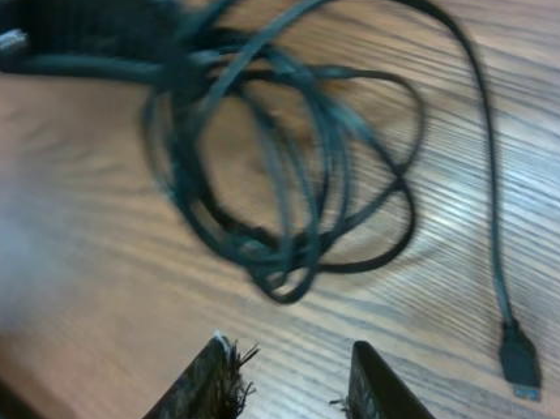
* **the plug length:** 0.039 meters
